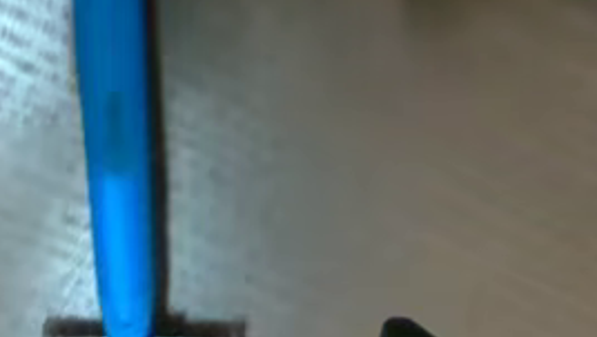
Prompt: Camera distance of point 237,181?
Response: 139 mm

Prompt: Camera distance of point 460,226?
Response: 150 mm

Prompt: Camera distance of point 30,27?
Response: 117 mm

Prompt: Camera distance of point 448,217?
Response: 148 mm

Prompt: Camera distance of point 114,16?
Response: 108 mm

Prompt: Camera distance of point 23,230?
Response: 140 mm

